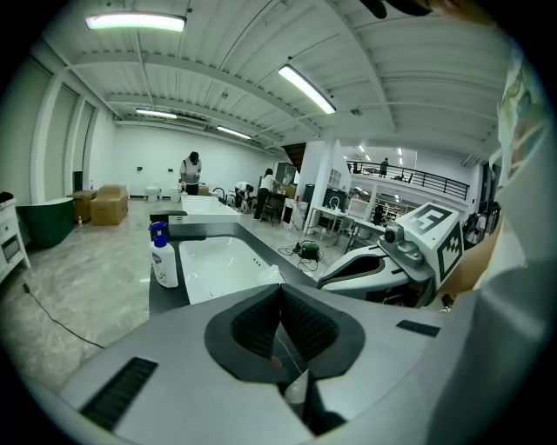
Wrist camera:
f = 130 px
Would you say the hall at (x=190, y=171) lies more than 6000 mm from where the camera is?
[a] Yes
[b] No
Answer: b
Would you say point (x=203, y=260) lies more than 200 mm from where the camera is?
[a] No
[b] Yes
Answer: b
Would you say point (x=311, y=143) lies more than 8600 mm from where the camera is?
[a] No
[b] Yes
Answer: a
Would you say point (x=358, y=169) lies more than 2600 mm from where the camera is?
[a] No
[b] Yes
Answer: b
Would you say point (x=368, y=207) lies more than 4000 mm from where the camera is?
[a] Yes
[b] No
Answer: b
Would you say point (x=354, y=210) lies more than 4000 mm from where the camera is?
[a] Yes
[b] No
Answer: b
